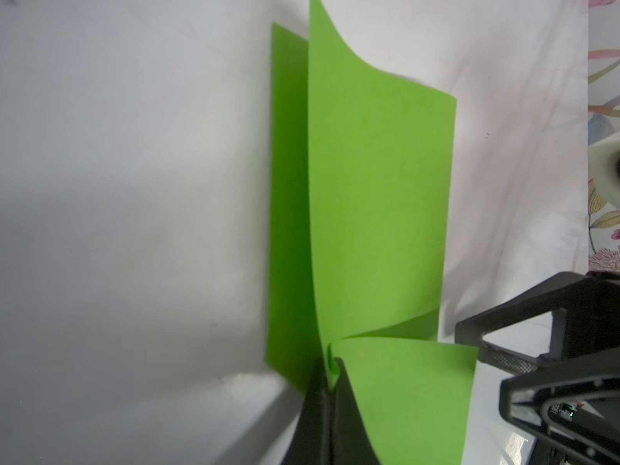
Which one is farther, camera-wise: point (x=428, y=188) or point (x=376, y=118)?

Point (x=428, y=188)

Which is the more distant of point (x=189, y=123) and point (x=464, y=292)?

Point (x=464, y=292)

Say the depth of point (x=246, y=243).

0.079 meters

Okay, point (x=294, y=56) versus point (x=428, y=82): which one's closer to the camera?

Point (x=294, y=56)

